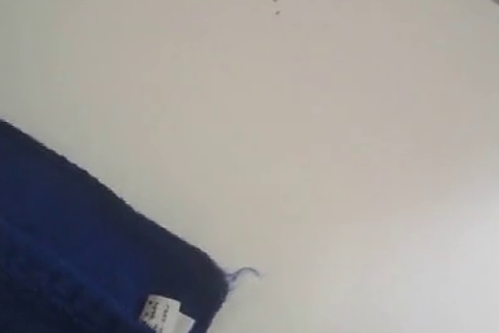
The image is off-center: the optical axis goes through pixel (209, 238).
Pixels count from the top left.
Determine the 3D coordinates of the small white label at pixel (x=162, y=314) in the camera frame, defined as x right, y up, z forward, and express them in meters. (-0.018, -0.029, 0.234)
